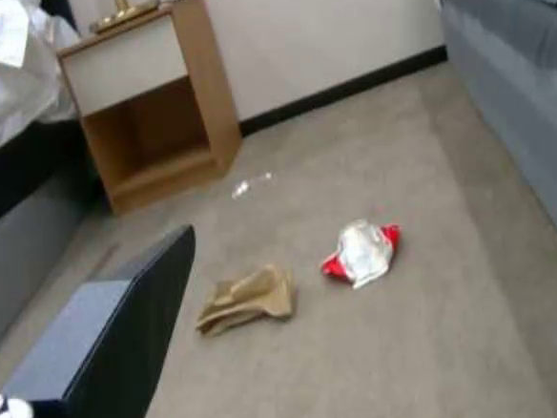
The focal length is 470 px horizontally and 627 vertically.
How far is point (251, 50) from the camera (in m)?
1.758
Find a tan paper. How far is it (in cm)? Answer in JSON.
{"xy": [248, 299], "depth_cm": 84.5}
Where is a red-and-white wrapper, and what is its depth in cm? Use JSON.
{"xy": [361, 255], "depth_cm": 85.4}
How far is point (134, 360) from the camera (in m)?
0.090
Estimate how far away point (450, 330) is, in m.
0.682
